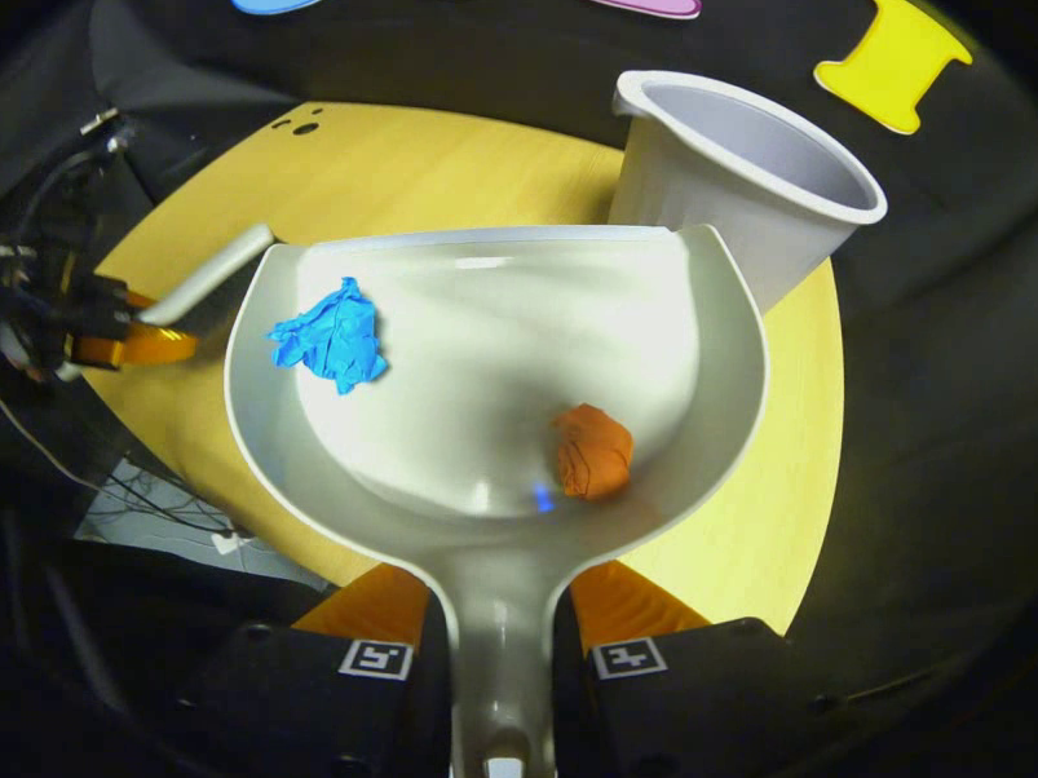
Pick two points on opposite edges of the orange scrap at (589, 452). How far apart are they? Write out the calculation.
Actual span ≈ 3.0 cm
Edges: (555, 455), (634, 450)
Span in the image = √((634 - 555)² + (455 - 450)²) = 79 px
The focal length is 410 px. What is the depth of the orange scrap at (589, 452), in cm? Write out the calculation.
Distance = focal length × actual span / span in the image = 410 × 3.0 / 79 = 15.6 cm
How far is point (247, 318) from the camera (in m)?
0.150
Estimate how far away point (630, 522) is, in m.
0.119
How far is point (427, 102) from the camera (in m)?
0.367
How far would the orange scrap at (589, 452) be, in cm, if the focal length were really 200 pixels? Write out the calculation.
Distance = focal length × actual span / span in the image = 200 × 3.0 / 79 = 7.6 cm
